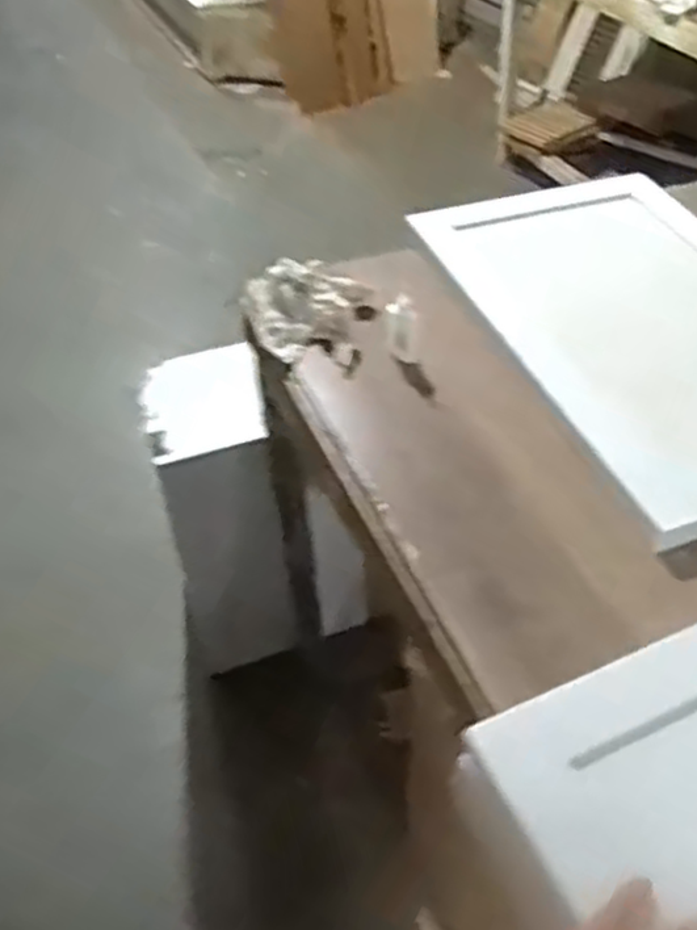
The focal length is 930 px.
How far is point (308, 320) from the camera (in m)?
1.132
